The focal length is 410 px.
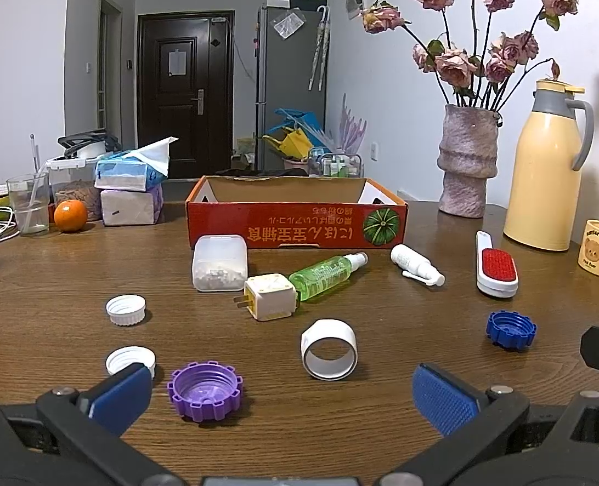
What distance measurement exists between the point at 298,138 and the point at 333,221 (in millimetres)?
2409

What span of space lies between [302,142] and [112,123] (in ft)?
7.221

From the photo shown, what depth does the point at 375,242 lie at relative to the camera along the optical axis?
24.16 inches

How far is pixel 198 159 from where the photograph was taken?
485.1 centimetres

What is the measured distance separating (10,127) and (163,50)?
2486 millimetres

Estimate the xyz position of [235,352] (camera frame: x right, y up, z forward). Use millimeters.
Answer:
(-57, -97, 351)

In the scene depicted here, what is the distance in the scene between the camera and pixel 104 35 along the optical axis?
133.77 inches

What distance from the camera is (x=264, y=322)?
404 millimetres

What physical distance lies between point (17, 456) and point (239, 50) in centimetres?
507.3

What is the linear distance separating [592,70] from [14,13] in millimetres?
3308

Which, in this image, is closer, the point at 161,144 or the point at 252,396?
the point at 252,396

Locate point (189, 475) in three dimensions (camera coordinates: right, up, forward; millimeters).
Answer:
(-67, -142, 217)

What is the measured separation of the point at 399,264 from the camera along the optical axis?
1.781 feet

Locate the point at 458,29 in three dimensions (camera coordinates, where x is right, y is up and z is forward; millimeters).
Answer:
(567, 764, 1240)

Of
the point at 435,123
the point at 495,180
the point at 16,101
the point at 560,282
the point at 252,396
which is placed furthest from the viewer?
the point at 16,101

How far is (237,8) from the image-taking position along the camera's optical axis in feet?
14.085

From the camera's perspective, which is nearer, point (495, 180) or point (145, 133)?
point (495, 180)

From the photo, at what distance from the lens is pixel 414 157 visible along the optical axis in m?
1.689

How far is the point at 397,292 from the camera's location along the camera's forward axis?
48.1 centimetres

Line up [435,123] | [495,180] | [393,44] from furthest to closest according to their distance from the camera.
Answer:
[393,44]
[435,123]
[495,180]

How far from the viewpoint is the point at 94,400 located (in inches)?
3.77

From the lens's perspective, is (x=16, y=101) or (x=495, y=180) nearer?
(x=495, y=180)

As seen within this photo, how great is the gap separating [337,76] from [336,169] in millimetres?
1045
